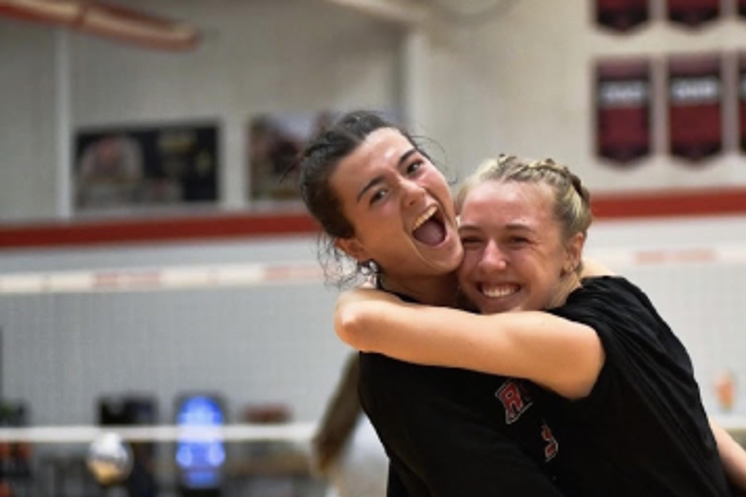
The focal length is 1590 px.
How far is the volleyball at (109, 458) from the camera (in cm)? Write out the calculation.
Endpoints: (108, 432), (108, 485)
True size ≈ 25.0 cm
Apparent size = 485 − 432 = 53 px
Distance from the camera = focal length × true size ÷ apparent size = 1590 × 25.0 ÷ 53 = 750.0 cm
